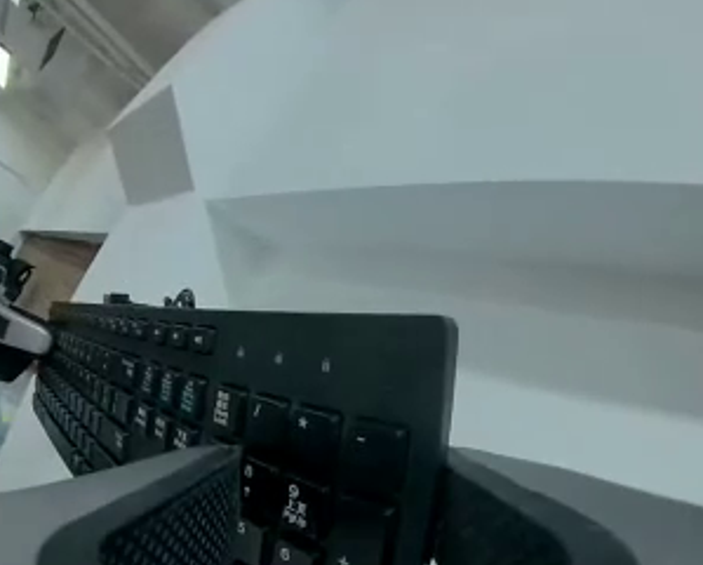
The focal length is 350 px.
What's the range from the camera to the keyboard at pixel column 316, row 500?
10.0 centimeters
Please compare pixel column 299, row 493 and pixel column 532, row 250 and say which is nearer to the camera.
Pixel column 299, row 493
Depth estimate for pixel column 236, row 260, please.
70.0 centimeters
Looking at this photo, what's the depth of pixel column 240, row 257?
70.7 centimeters
Which has the larger depth value, pixel column 544, row 224 or pixel column 52, row 5?
Pixel column 52, row 5
Tell me how far into the scene pixel column 85, row 34 sits, measured from the camera.
189.6 centimeters
